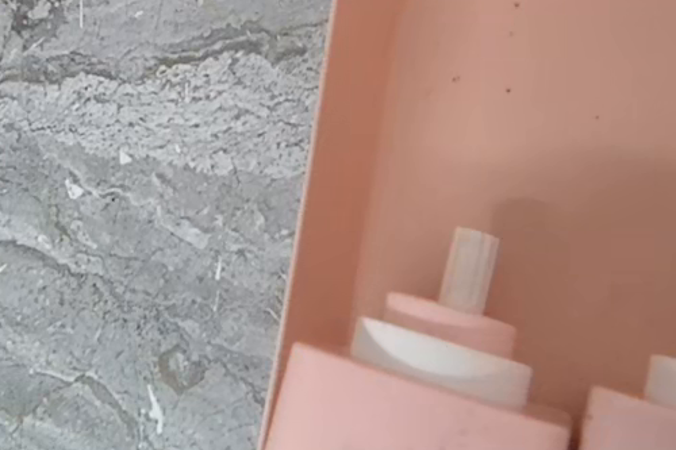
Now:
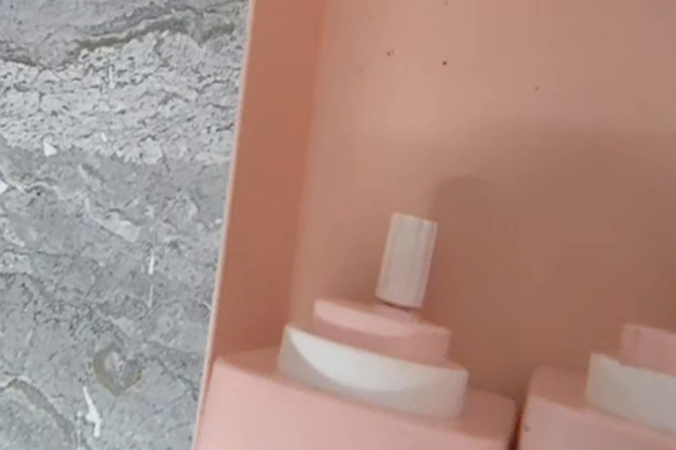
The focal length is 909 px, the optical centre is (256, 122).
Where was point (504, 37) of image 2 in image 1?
[566, 67]
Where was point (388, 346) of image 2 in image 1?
[459, 336]
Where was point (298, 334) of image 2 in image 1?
[371, 322]
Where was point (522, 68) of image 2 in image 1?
[583, 97]
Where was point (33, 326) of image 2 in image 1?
[102, 324]
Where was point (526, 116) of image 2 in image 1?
[586, 143]
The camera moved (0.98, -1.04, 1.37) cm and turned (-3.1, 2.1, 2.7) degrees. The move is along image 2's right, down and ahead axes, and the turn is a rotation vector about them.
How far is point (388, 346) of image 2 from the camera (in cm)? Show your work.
Same point in image 1: (459, 336)
Lens distortion: small, but non-square pixels can throw off triangulation
Estimated depth ~ 16.0 cm
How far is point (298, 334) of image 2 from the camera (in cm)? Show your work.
Same point in image 1: (371, 322)
Lens distortion: small, but non-square pixels can throw off triangulation
Estimated depth ~ 16.5 cm
